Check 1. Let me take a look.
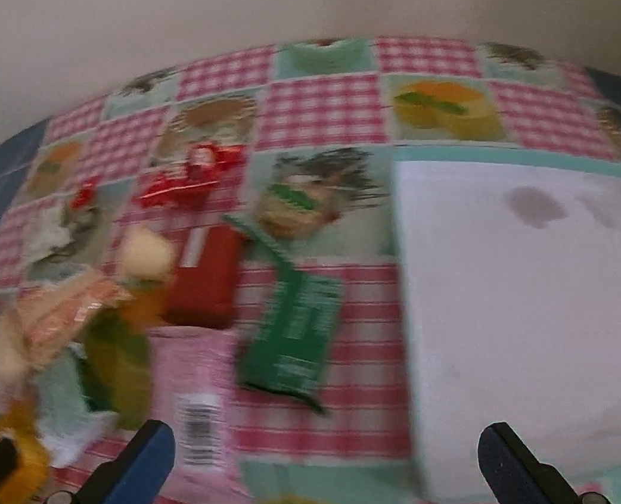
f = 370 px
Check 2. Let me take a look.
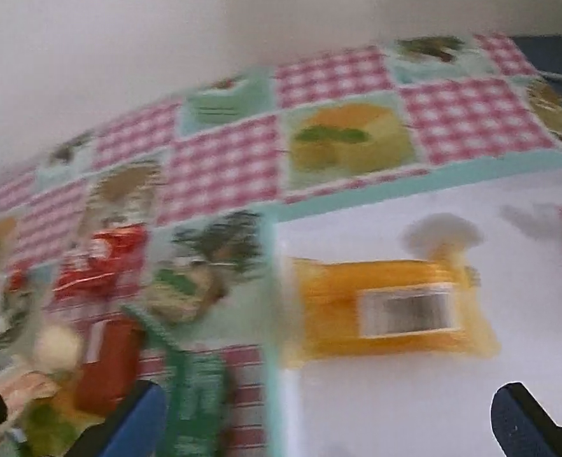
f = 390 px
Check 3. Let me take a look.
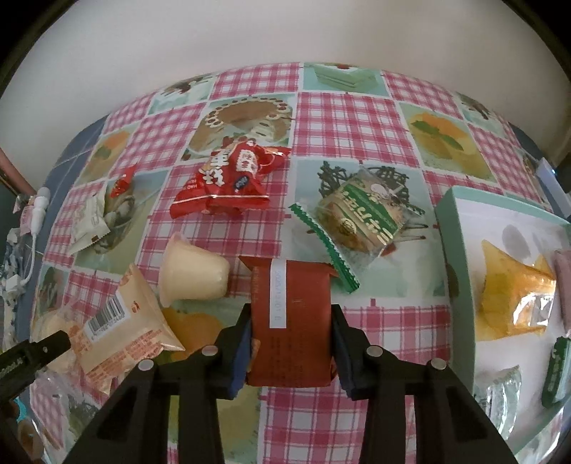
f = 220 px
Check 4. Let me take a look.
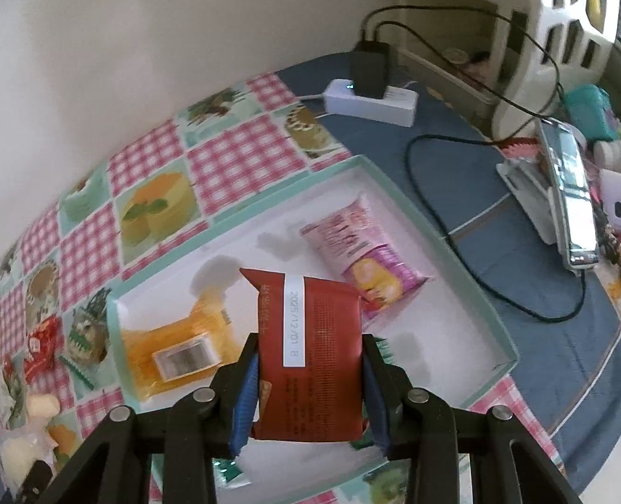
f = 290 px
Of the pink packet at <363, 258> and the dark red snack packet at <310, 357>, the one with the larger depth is the pink packet.
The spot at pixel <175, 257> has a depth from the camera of 25.4cm.
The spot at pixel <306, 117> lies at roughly 34.9cm from the camera.
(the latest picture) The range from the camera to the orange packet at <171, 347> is 18.7cm.
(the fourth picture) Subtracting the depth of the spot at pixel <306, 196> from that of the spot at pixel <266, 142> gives 6.0cm.
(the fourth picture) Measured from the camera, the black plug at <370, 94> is 31.1cm away.
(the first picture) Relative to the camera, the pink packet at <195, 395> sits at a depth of 17.1cm.
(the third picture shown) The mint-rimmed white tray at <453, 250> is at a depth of 12.2cm.
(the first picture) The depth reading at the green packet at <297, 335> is 19.3cm.
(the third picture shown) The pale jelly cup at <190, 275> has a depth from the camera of 11.5cm.
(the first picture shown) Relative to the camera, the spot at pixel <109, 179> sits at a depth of 35.7cm.
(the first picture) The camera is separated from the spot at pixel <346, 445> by 17.7cm.
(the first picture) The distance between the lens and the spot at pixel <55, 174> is 39.9cm.
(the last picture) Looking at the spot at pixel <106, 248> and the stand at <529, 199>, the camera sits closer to the stand at <529, 199>.
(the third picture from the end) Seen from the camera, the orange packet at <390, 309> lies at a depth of 18.6cm.
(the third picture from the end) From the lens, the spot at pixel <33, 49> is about 45.7cm away.
